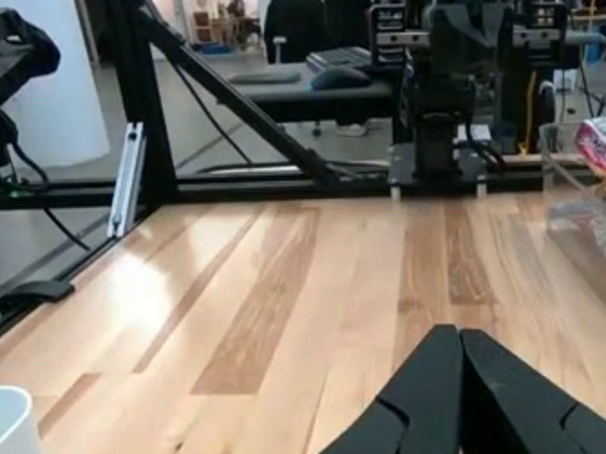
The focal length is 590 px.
**Depth to the spot at (521,254), please. Report lengths in cm.**
55 cm

**how far is it the spot at (559,219) to the spot at (380,212)
Report lengths in cm.**
21 cm

**Judging from the image, how far is the spot at (362,163) from the spot at (521,254) in cm?**
38 cm

**Looking at this photo, is the spot at (377,125) or the spot at (362,163) farther from where the picture was taken?**
the spot at (377,125)

**If I'm looking through this camera, how far away is the spot at (411,286) in cm?**
51 cm

